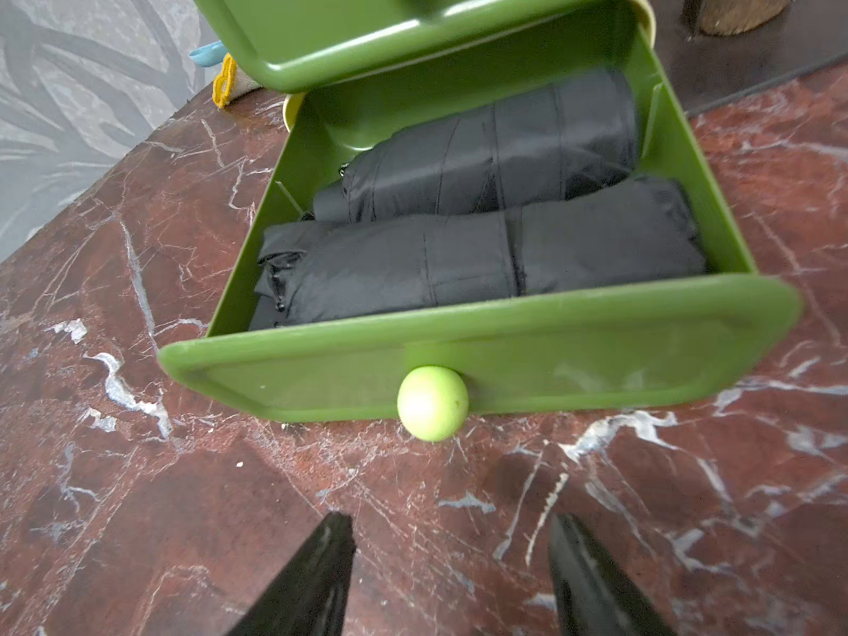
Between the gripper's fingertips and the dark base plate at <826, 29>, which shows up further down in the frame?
the gripper's fingertips

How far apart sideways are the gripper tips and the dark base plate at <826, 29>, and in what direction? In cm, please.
right by 21.8 cm

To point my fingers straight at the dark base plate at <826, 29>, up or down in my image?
up

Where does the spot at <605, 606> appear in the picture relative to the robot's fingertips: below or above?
below

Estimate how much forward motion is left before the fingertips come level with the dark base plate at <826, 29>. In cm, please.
19.7 cm

